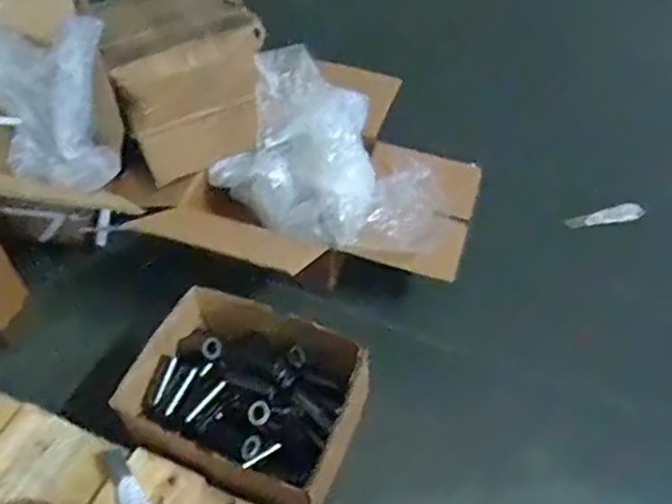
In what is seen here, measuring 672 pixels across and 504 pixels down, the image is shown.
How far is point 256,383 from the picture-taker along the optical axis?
2.102 feet

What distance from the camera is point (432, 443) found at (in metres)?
0.80

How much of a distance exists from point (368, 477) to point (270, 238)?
1.036 ft

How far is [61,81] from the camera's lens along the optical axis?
802 mm

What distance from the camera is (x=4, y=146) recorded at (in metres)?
0.81

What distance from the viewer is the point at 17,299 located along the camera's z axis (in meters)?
0.80

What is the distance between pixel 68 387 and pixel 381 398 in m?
0.38

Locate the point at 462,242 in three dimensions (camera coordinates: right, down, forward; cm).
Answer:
(15.4, -1.2, 81.1)

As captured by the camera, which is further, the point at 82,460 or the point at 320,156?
the point at 320,156

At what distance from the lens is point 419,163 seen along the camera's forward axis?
0.86 meters

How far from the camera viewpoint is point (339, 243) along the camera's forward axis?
0.80 meters

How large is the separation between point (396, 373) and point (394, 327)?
0.06 meters

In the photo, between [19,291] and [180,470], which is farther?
[19,291]

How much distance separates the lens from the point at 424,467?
80.0 centimetres

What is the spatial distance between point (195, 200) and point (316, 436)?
1.269 feet

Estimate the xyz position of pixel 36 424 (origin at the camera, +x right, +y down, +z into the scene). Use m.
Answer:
(-0.283, 0.162, 0.628)

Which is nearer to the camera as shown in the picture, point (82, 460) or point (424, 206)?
point (82, 460)

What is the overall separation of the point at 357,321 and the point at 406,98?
1.125ft

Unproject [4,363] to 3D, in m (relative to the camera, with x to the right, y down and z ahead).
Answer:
(-0.397, 0.134, 0.798)

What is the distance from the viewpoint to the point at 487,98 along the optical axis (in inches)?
33.07

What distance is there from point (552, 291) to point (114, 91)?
59.1 cm
